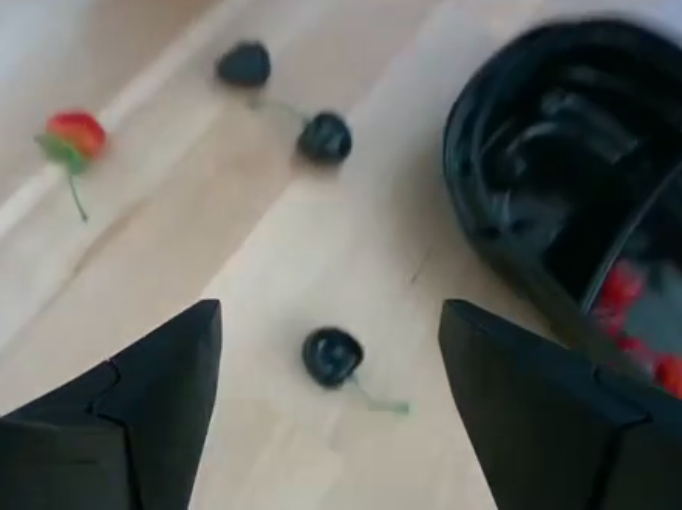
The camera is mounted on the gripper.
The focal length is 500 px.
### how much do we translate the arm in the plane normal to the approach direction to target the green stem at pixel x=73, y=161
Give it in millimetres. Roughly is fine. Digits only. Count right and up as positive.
(-100, 11)

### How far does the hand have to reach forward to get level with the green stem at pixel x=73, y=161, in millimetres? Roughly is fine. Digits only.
125

